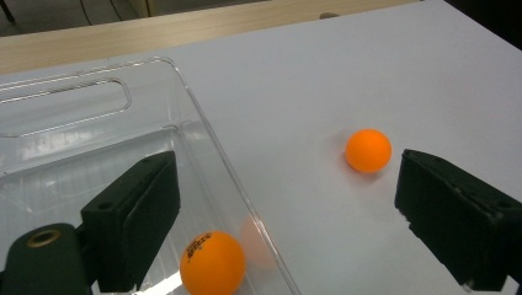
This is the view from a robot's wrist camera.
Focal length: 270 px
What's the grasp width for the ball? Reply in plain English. Somewhere near 39 millimeters.
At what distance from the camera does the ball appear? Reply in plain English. Somewhere near 231 millimeters.
